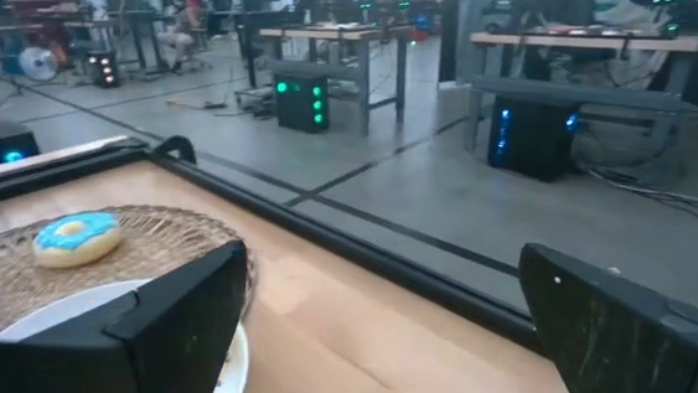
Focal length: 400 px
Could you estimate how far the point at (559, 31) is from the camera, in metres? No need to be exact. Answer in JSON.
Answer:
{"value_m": 2.82}
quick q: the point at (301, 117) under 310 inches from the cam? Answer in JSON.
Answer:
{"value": true}
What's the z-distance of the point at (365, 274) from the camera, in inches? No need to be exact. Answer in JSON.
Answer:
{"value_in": 17}
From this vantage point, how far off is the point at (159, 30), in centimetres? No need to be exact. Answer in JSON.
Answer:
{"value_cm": 539}
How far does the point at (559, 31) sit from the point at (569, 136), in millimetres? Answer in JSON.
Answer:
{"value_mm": 816}
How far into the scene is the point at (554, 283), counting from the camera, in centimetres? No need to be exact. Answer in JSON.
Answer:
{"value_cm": 9}
